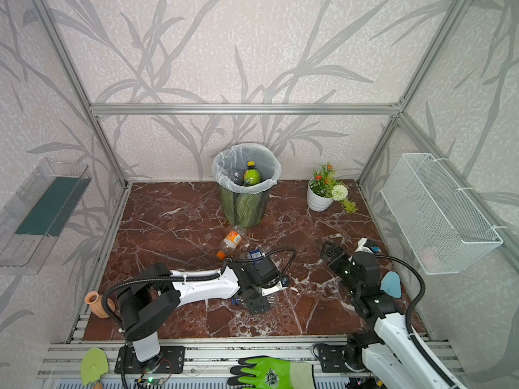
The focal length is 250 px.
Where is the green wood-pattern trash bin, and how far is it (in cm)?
(243, 211), 96.2 cm
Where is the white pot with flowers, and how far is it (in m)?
(324, 188), 1.029 m
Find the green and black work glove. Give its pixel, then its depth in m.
(265, 377), 0.709 m
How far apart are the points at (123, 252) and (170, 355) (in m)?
0.432
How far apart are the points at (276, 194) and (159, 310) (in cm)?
85.0
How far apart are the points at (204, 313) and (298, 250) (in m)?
0.427
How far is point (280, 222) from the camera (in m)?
1.086
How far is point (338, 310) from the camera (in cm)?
84.9
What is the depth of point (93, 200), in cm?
102.9
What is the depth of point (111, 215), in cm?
116.7
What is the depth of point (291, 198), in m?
1.169
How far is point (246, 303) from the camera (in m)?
0.760
